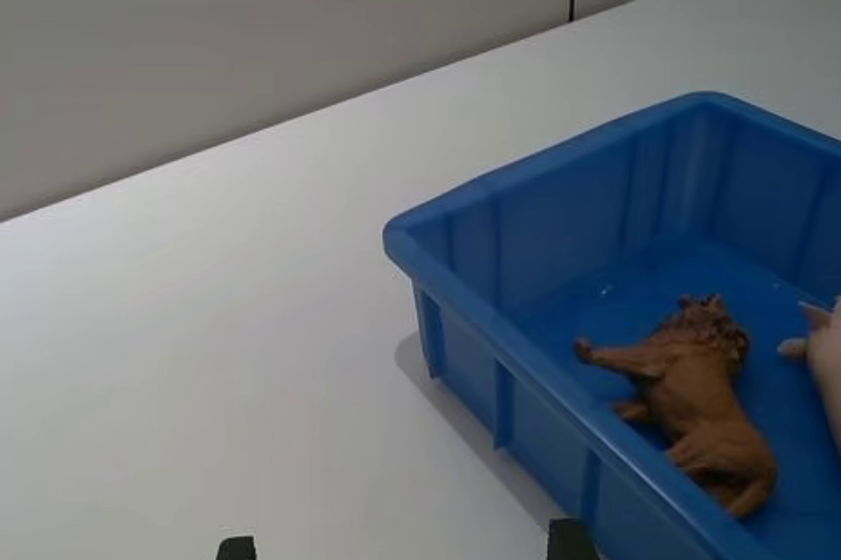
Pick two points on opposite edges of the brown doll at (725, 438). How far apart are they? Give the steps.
Physical size: about 6.8 cm
Opposite edges: (652, 330), (766, 498)
Apparent size = sqrt((766 - 652)^2 + (498 - 330)^2) = 203 px
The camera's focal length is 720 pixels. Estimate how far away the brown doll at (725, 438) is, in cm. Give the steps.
Depth = focal length * physical size / apparent size = 720 * 6.8 / 203 = 24.1 cm
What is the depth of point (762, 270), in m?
0.325
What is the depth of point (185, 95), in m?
0.473
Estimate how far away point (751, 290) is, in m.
0.321
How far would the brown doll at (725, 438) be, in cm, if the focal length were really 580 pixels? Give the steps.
Depth = focal length * physical size / apparent size = 580 * 6.8 / 203 = 19.4 cm
